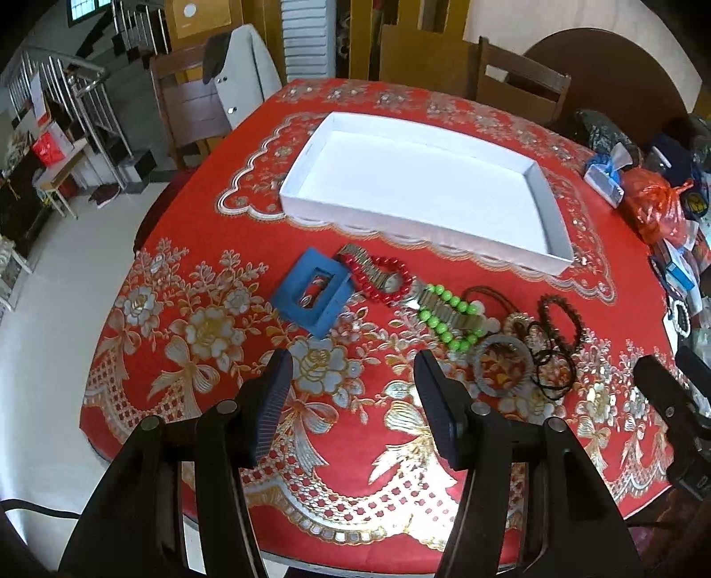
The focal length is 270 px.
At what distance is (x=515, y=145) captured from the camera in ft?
1.365

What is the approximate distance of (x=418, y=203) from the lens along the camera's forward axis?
301 mm

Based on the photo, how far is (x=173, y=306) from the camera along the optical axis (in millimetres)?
233

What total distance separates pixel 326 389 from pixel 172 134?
42.29 inches

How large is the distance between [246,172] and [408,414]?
1.147ft

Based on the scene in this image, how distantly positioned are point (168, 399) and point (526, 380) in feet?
1.037

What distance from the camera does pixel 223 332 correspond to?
0.732 feet

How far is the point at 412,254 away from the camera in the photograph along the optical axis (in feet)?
0.883

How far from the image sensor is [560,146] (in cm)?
45.8

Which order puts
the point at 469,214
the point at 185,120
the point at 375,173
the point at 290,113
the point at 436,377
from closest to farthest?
the point at 436,377
the point at 469,214
the point at 375,173
the point at 290,113
the point at 185,120

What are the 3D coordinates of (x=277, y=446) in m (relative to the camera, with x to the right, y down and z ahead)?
(-0.057, 0.119, 0.180)

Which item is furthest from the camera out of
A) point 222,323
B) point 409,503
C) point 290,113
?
point 290,113

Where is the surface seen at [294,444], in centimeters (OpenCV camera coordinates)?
(-4.4, 11.7, 18.2)

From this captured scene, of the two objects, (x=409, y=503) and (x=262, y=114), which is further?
(x=262, y=114)

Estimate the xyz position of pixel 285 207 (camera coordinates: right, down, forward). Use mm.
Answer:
(-71, -89, 277)

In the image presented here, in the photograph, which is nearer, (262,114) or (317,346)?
(317,346)

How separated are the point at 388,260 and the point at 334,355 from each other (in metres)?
0.099

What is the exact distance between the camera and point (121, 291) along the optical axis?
0.238 m

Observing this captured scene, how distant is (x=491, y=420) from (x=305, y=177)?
32.4cm

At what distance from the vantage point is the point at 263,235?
27.6cm

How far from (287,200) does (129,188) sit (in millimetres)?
2157

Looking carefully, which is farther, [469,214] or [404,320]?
[469,214]

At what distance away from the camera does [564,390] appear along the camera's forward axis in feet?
0.654
